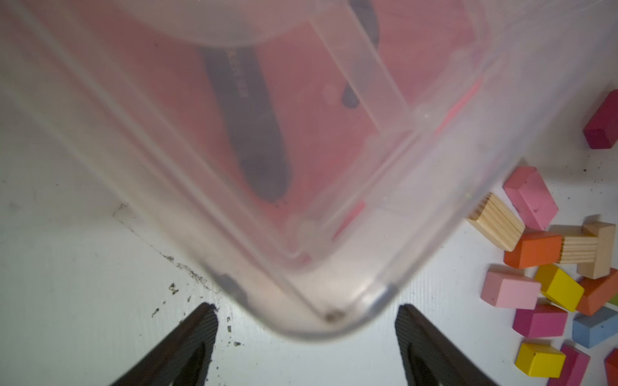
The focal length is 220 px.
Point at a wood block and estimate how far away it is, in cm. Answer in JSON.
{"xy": [492, 217], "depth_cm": 20.1}
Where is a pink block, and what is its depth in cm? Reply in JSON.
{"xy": [526, 189], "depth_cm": 20.8}
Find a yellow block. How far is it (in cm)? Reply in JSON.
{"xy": [539, 361], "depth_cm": 24.4}
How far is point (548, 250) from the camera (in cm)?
22.4
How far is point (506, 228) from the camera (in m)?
0.207
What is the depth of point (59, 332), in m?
0.135
